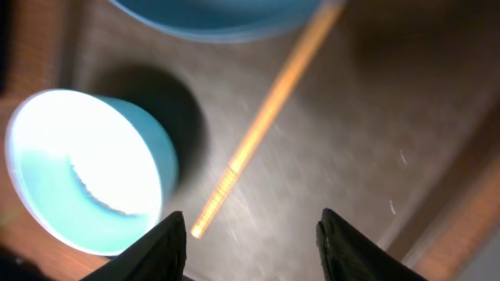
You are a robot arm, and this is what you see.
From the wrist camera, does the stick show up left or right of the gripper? right
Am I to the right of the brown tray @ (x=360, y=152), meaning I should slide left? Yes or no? no
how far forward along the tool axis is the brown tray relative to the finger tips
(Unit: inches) 3.2 inches
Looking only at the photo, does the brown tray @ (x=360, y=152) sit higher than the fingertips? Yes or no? yes
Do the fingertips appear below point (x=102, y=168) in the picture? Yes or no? yes
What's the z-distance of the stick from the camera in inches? 6.3 inches
